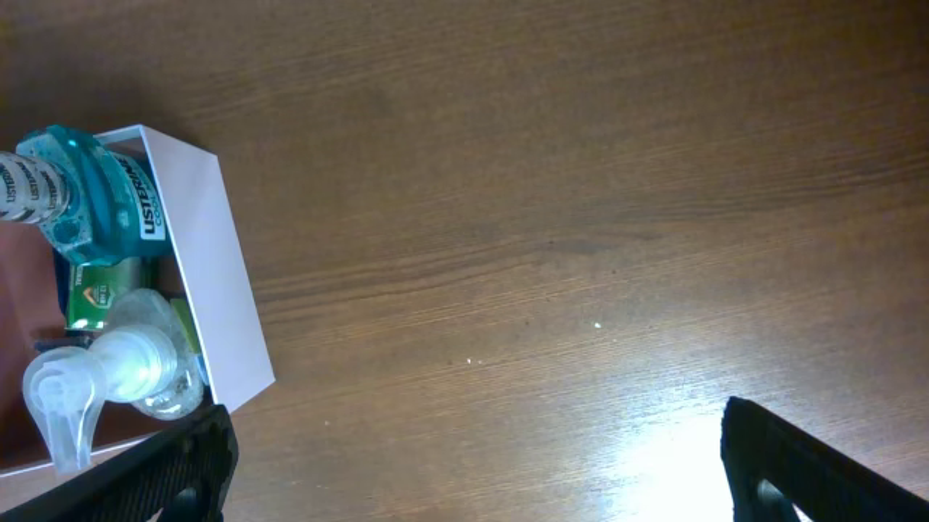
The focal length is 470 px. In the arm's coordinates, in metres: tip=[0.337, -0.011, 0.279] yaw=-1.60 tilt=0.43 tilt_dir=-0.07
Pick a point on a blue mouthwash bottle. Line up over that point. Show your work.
Blue mouthwash bottle: pixel (79, 190)
Going straight down, the gripper lands at: (454, 304)
Error right in the picture ≈ -0.198 m
Error up in the picture ≈ 0.070 m
Picture right, in the arm's axes = (cos(yaw), sin(yaw)) = (cos(-1.60), sin(-1.60)) = (-0.029, -1.000)
Picture up, in the arm's axes = (-sin(yaw), cos(yaw)) = (1.000, -0.029)
Move = error right × picture right + error up × picture up = -0.198 × (-0.029, -1.000) + 0.070 × (1.000, -0.029) = (0.076, 0.196) m
Goal = tip + move = (0.337, -0.011) + (0.076, 0.196) = (0.413, 0.185) m
Distance to move = √(0.076² + 0.196²) = 0.210 m
Lined up before moving (within 0.02 m)? 0.210 ≥ 0.02, so no
